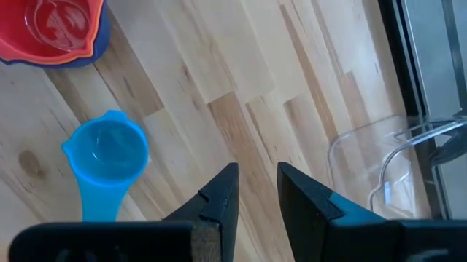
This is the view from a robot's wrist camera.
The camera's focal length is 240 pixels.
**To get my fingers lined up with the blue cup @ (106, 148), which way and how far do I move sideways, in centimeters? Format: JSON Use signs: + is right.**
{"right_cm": -15.8}

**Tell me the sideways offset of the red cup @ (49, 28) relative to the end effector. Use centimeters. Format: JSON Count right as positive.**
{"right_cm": -18.6}

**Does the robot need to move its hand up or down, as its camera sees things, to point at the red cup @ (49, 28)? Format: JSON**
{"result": "up"}

